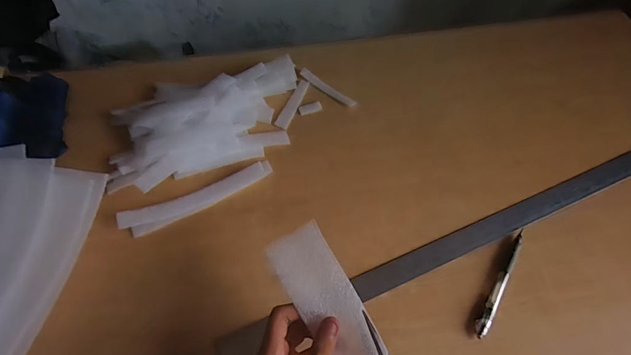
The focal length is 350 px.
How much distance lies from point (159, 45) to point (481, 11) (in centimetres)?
114.0

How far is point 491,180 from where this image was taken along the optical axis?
482 mm

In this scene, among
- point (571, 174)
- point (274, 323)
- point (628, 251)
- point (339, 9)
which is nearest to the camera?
point (274, 323)

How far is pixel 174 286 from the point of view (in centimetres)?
42.2

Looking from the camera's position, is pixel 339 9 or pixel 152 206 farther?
pixel 339 9

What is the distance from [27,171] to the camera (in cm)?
44.5

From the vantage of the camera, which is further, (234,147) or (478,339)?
(234,147)

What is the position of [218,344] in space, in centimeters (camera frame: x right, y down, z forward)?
(-10.9, 18.9, 40.0)

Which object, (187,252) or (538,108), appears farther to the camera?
(538,108)

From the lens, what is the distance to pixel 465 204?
462mm

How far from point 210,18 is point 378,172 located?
97.5 cm

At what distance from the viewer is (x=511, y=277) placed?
40.7 cm

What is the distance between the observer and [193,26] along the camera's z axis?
1.21 meters

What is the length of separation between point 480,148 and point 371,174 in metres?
0.17

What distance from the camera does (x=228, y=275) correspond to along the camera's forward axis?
434 millimetres

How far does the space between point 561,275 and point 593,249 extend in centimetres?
5.7

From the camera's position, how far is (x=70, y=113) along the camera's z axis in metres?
0.55

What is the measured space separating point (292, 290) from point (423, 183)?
0.25 metres

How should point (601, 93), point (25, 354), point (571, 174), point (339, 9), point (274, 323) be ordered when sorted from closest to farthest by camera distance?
point (274, 323) → point (25, 354) → point (571, 174) → point (601, 93) → point (339, 9)

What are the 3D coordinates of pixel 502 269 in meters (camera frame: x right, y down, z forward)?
(0.216, 0.107, 0.410)

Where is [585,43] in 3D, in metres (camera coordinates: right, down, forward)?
(0.449, -0.223, 0.589)

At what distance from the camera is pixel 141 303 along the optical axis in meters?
0.41

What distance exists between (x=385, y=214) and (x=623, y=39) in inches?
20.37
